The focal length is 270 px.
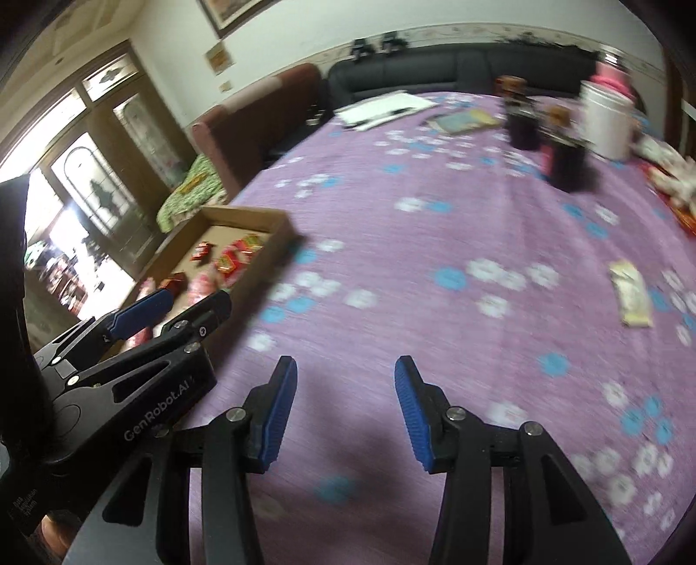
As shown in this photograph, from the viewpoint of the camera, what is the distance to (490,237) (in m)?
0.21

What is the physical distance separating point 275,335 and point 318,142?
418 mm

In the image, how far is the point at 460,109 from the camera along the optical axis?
0.39 metres

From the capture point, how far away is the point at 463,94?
0.42 meters

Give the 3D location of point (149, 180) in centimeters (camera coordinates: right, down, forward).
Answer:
(-223.4, -127.0, 222.7)

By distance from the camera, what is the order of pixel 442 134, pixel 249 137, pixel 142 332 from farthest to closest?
pixel 249 137, pixel 442 134, pixel 142 332

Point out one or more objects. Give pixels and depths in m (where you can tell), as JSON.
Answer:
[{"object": "white canister", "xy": [609, 122]}, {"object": "tray", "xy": [244, 214], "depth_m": 0.313}, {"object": "worktop", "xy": [413, 261], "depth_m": 0.221}, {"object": "flat pale snack packet", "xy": [631, 294]}]

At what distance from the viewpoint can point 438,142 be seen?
341 millimetres

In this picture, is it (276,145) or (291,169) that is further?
(276,145)

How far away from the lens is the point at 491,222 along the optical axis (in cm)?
21.6

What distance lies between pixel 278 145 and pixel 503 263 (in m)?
1.44

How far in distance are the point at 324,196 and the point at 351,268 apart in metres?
0.14

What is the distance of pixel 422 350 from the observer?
0.17m

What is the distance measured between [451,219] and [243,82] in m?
2.48

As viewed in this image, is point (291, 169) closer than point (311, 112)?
Yes

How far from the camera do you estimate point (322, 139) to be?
0.48 meters

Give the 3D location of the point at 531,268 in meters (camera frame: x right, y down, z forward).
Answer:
(0.148, -0.019, 0.177)

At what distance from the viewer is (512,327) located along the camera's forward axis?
158 mm
